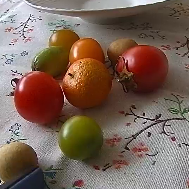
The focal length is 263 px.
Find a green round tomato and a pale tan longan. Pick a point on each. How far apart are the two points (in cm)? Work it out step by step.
Green round tomato: pixel (80, 137), depth ≈ 14.9 cm
Pale tan longan: pixel (15, 161), depth ≈ 14.0 cm
Offset across the image ≈ 4.0 cm
Depth offset = 14.9 - 14.0 = 0.9 cm
Distance = √(offset across the image² + depth offset²) = √(4.0² + 0.9²) = 4.1 cm
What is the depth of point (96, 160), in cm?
16.0
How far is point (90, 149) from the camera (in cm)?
15.1
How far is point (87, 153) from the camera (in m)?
0.151
